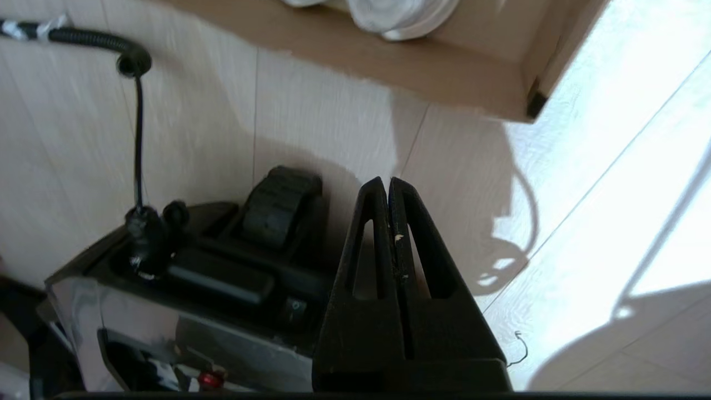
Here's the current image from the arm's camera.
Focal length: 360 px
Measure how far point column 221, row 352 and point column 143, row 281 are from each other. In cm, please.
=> 9.6 centimetres
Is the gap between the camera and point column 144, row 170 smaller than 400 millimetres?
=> no
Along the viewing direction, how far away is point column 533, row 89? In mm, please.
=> 262 millimetres
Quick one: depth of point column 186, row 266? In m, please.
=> 0.320 metres
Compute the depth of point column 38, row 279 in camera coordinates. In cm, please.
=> 107.0 centimetres
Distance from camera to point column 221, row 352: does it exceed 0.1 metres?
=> yes
